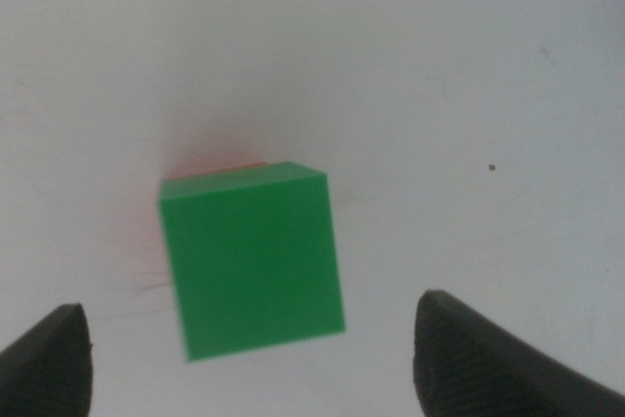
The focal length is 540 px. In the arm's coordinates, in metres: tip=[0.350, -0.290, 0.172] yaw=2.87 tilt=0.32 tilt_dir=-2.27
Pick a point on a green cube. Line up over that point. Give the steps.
Green cube: at (253, 261)
Spot straight below the gripper: (243, 292)
Error right in the image ~ 0.003 m
Error up in the image ~ 0.008 m
Image right, in the arm's axes = (cos(yaw), sin(yaw)) = (cos(2.87), sin(2.87)) = (-0.963, 0.268)
Image up, in the arm's axes = (-sin(yaw), cos(yaw)) = (-0.268, -0.963)
Move = error right * image right + error up * image up = 0.003 * (-0.963, 0.268) + 0.008 * (-0.268, -0.963) = (-0.005, -0.007) m
Target = tip + move = (0.350, -0.290) + (-0.005, -0.007) = (0.345, -0.297) m
Length of the move = sqrt((-0.005)**2 + (-0.007)**2) = 0.009 m
Already lined up (within 0.02 m)? 0.009 < 0.02, so yes
